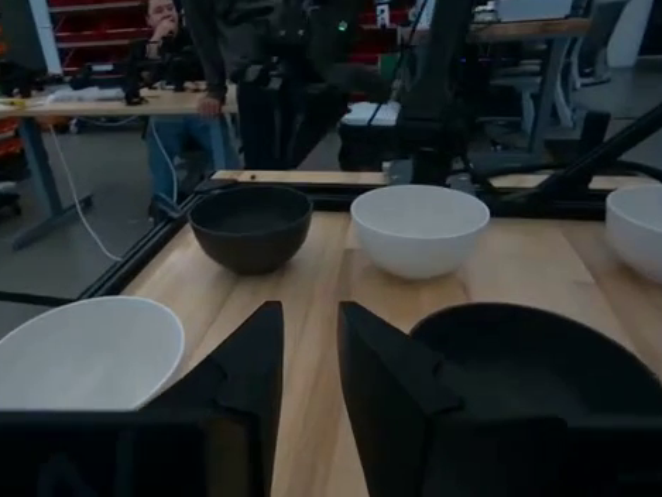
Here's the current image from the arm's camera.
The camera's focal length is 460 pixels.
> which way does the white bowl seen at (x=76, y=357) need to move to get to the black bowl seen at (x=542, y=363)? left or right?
right
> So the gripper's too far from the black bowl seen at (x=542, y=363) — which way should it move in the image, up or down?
down
